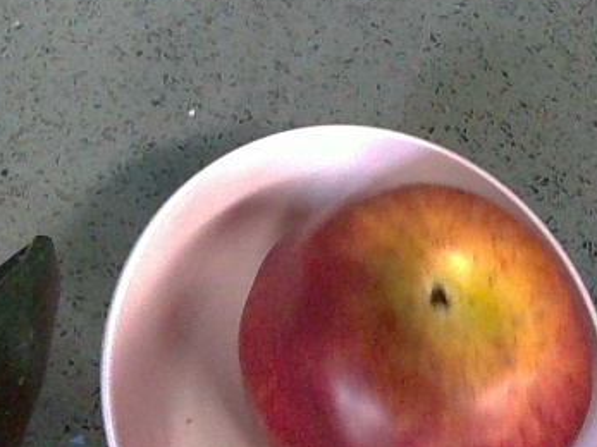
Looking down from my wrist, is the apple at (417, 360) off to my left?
No
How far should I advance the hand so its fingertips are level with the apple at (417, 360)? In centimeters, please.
0.9
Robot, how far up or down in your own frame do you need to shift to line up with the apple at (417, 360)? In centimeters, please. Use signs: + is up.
-3.0
